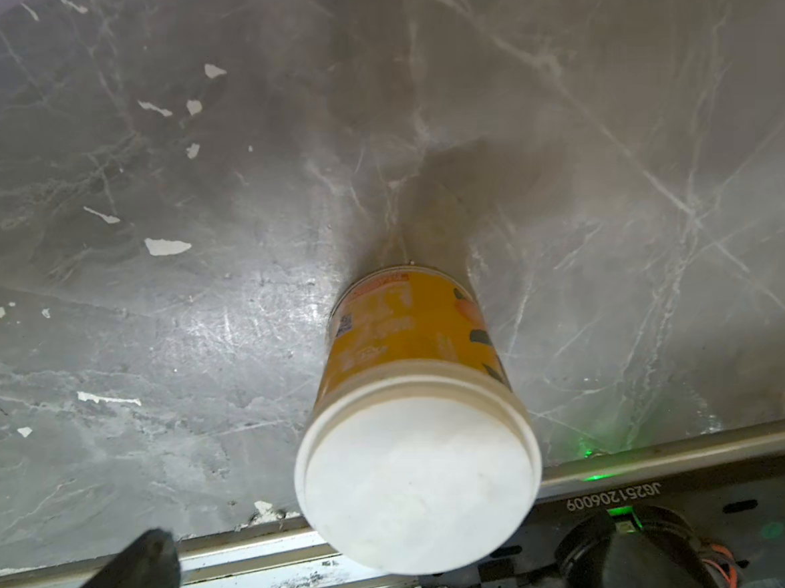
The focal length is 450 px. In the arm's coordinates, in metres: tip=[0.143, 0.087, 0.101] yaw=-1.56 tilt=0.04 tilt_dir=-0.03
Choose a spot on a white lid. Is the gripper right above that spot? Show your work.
White lid: pixel (417, 470)
Spot straight below the gripper: (384, 462)
Error right in the picture: about 0.009 m
Error up in the picture: about -0.002 m
Picture right, in the arm's axes = (cos(yaw), sin(yaw)) = (cos(-1.56), sin(-1.56)) = (0.011, -1.000)
Picture up, in the arm's axes = (-sin(yaw), cos(yaw)) = (1.000, 0.011)
Move = error right * picture right + error up * picture up = 0.009 * (0.011, -1.000) + (-0.002) * (1.000, 0.011) = (-0.002, -0.009) m
Target = tip + move = (0.143, 0.087) + (-0.002, -0.009) = (0.141, 0.078) m
Distance to move = sqrt((-0.002)^2 + (-0.009)^2) = 0.009 m
Lined up (within 0.02 m)? 0.009 < 0.02, so yes
